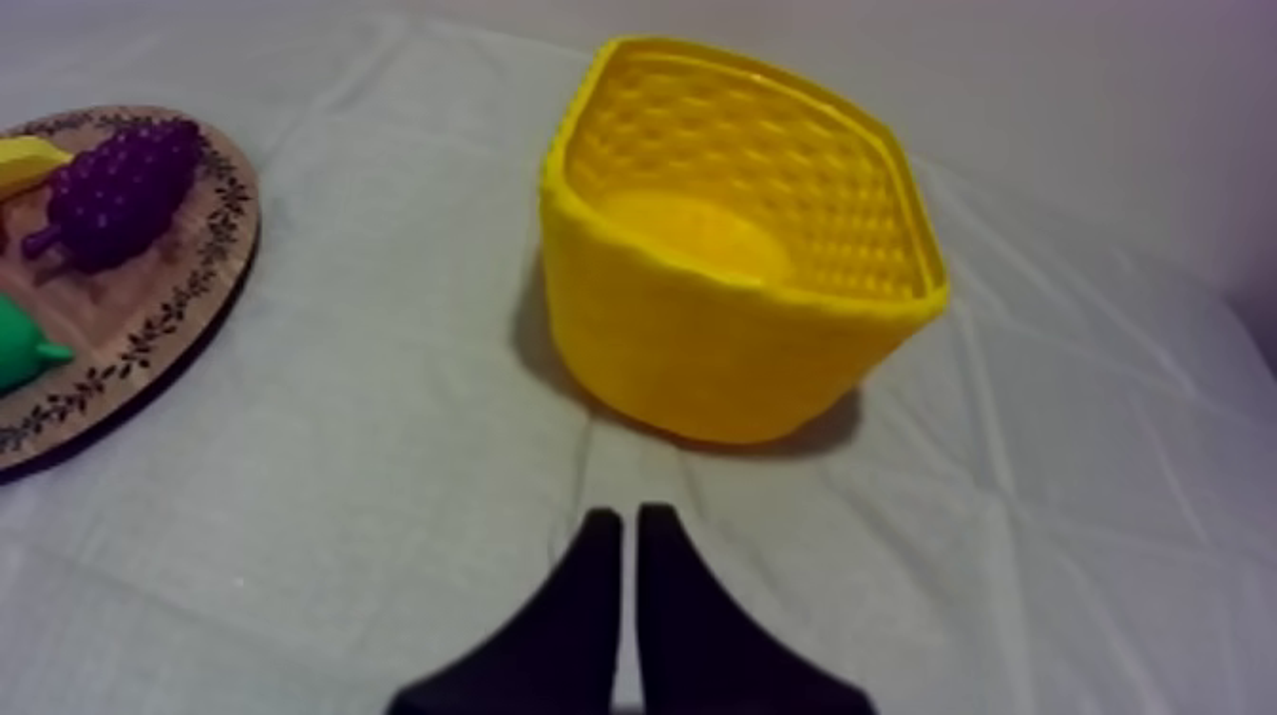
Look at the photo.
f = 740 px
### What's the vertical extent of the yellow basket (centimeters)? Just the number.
10.7

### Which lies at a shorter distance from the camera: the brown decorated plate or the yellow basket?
brown decorated plate

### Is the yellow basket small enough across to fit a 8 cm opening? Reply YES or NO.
NO.

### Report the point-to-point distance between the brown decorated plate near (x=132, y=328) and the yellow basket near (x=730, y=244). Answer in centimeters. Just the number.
34.5

